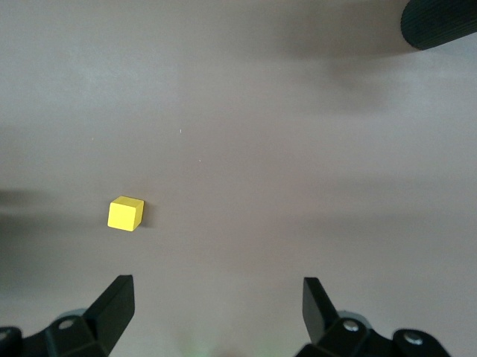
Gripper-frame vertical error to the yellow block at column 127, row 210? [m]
0.041 metres down.

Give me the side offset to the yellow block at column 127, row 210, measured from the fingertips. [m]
0.198 metres left.

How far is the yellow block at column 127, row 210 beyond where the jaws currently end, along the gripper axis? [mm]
About 376 millimetres.

